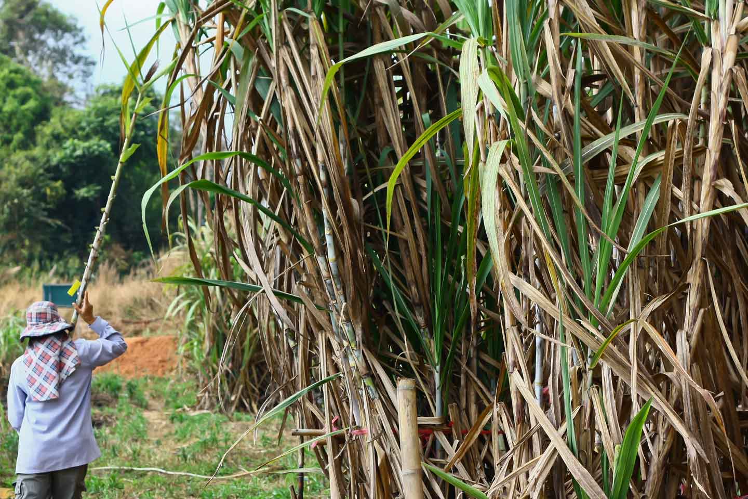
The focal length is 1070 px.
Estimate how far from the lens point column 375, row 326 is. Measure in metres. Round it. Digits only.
4.3
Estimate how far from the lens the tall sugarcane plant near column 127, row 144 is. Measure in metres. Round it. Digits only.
4.7
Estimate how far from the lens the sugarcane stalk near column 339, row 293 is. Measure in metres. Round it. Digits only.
4.0
